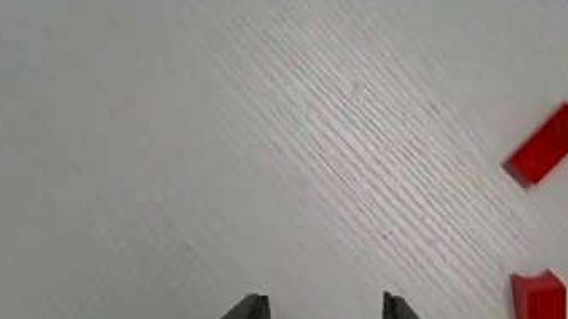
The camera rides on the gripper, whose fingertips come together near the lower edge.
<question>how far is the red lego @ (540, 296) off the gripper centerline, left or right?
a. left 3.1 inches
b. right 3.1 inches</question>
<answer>b</answer>
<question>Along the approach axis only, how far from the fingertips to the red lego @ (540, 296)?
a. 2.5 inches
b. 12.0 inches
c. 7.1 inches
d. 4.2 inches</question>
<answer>a</answer>
